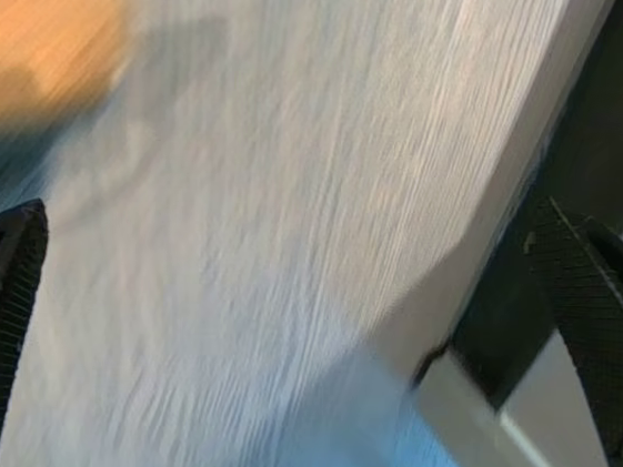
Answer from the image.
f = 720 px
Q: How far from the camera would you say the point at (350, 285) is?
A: The depth at the point at (350, 285) is 36.4 centimetres.
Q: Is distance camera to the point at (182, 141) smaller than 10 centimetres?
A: no
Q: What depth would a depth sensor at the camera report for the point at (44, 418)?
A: Looking through the camera, the point at (44, 418) is about 28.4 centimetres away.
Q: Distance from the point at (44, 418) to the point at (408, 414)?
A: Between the point at (408, 414) and the point at (44, 418), the distance is 34.0 centimetres.
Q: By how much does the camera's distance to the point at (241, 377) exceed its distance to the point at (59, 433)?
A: The point at (241, 377) is more remote from the camera than the point at (59, 433) by 6.5 centimetres.
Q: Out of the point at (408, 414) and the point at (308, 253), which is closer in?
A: In this photo, of the point at (408, 414) and the point at (308, 253), the one closer to the camera is the point at (308, 253).
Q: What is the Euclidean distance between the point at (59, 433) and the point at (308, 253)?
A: Straight-line distance, the point at (59, 433) to the point at (308, 253): 13.4 centimetres.
